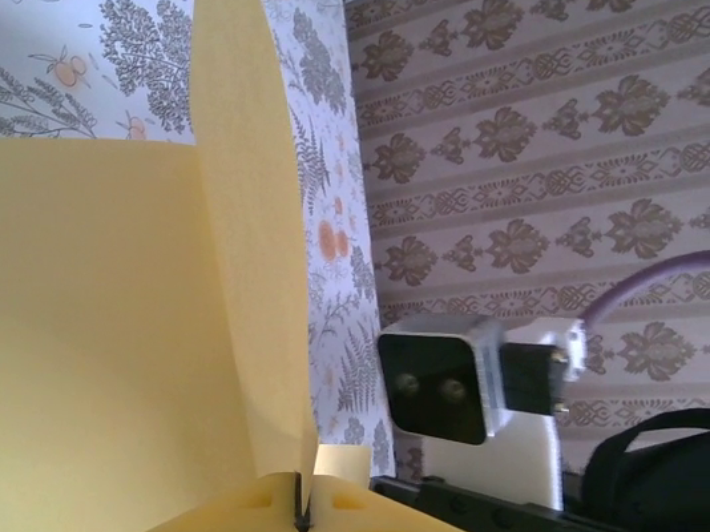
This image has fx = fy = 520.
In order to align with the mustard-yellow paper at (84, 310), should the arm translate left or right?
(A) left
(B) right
(A)
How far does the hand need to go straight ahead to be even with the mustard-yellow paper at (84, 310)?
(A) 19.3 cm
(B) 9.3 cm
(B)
